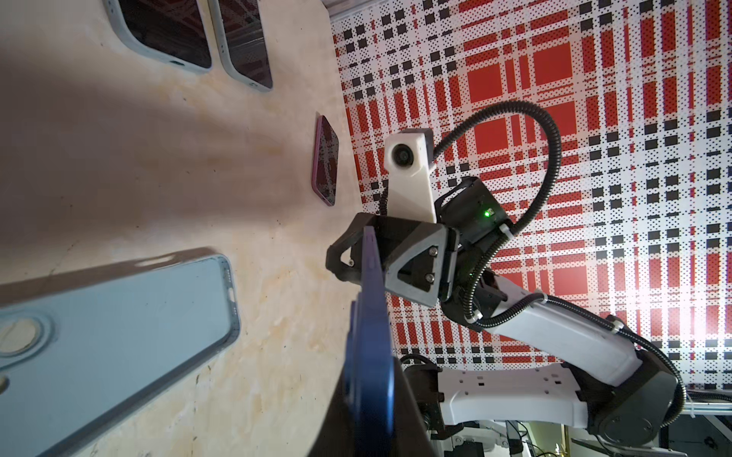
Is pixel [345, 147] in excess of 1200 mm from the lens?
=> No
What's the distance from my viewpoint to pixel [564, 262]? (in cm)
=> The depth is 63.3 cm.
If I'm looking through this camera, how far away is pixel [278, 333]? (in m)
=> 0.287 m.
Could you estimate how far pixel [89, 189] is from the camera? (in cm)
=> Roughly 14.8 cm.
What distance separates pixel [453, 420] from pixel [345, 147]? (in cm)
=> Straight line: 51.5 cm.
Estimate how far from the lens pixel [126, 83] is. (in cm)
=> Around 17.4 cm.
